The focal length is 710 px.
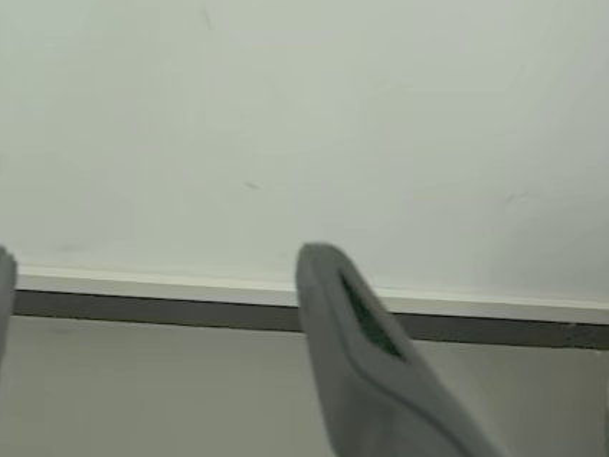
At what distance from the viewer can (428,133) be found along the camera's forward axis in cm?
77.2

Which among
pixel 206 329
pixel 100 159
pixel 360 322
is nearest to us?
pixel 360 322

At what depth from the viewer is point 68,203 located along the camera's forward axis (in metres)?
0.721

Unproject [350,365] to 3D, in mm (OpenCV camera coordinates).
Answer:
(5, 16, 86)

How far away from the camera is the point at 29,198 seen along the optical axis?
0.707 meters

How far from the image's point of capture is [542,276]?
91.6 centimetres

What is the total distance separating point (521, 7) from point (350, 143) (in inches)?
7.87

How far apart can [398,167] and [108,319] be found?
14.55 inches

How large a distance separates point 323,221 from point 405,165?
10.4cm

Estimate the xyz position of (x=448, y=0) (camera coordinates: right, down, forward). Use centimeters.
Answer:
(13.0, -21.2, 69.6)

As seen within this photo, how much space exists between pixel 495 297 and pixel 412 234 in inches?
6.00

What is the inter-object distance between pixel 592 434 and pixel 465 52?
44.5 cm

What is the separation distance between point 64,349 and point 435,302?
1.444 feet

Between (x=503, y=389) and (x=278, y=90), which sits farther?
(x=503, y=389)

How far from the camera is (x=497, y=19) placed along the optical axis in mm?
718

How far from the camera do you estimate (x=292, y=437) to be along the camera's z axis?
0.750 m

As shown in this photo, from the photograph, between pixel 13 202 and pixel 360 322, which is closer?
pixel 360 322

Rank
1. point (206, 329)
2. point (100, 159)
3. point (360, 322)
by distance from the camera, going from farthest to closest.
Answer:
1. point (206, 329)
2. point (100, 159)
3. point (360, 322)

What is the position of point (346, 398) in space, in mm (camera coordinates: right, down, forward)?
(5, 20, 88)

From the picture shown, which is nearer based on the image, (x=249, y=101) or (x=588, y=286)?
(x=249, y=101)

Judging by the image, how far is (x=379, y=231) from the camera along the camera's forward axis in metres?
0.829

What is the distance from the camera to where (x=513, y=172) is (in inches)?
32.35

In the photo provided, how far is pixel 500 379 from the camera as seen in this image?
2.965ft
